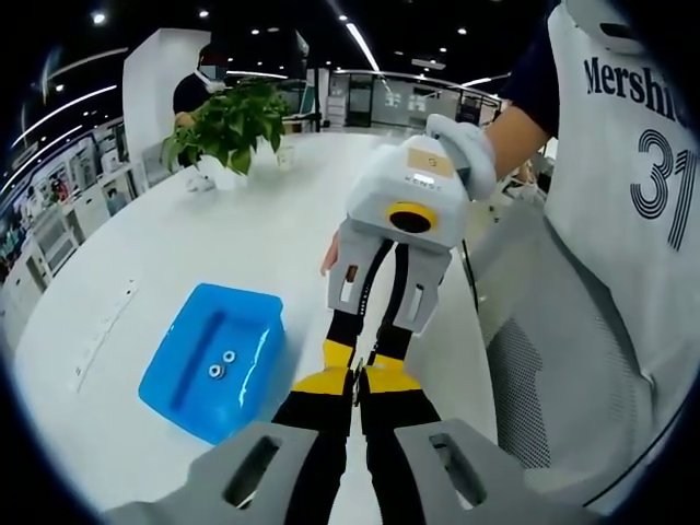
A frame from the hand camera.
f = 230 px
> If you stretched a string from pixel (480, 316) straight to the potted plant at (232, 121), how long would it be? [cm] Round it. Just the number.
67
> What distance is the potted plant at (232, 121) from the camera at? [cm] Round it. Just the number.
43
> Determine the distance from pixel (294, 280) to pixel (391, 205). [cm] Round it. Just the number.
25
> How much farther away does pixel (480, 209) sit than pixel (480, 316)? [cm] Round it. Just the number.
215
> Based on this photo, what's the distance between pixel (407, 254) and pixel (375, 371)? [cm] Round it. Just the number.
9
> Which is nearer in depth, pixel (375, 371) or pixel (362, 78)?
pixel (375, 371)
